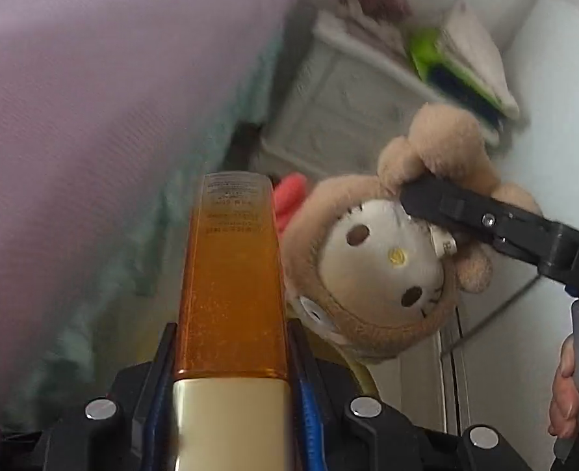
Q1. How far does the camera sit from pixel x=24, y=103 in inches? Roughly is fine.
A1. about 6 inches

Q2. pixel x=158, y=118 or pixel x=73, y=416 nearer to camera
A2. pixel x=73, y=416

Q3. What's the 3D distance pixel x=188, y=440 to pixel x=24, y=103 in inches? Roughly is fine.
A3. about 7 inches

Q4. please estimate depth for pixel x=188, y=440
Measure in inches. Roughly is fine.
A4. about 3 inches

